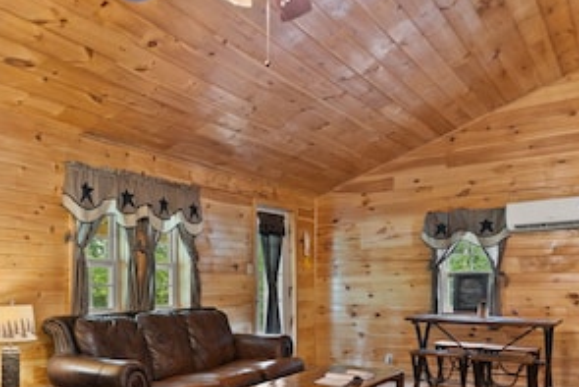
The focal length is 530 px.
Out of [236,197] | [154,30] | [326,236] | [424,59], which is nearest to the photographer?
[154,30]

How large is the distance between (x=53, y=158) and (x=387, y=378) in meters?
2.97

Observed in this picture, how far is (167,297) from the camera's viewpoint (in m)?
5.04

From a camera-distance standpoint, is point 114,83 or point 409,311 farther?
point 409,311

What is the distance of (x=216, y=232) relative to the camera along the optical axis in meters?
5.67

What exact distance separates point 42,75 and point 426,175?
4.80 m

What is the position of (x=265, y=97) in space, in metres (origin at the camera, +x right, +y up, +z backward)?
(-0.24, 0.77, -4.65)

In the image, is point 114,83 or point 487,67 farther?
point 487,67

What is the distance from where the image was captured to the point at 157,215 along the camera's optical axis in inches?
187

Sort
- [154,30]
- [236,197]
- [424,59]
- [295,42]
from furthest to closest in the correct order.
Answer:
[236,197], [424,59], [295,42], [154,30]

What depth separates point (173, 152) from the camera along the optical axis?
503 centimetres

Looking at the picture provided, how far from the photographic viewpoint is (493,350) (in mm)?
5181

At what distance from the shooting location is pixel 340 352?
705cm

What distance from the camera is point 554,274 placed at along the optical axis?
629cm

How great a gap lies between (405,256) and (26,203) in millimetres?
4680

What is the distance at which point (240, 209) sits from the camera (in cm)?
608

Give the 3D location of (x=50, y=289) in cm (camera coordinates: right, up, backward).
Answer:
(-185, -73, -378)

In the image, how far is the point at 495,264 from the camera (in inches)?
255

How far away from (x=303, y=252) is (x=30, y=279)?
4.06 metres

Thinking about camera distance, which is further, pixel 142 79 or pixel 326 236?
pixel 326 236

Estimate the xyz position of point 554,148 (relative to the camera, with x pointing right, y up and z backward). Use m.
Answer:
(2.65, 0.38, -6.46)

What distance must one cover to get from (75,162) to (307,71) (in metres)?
1.94

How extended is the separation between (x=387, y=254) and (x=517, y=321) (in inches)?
71.3
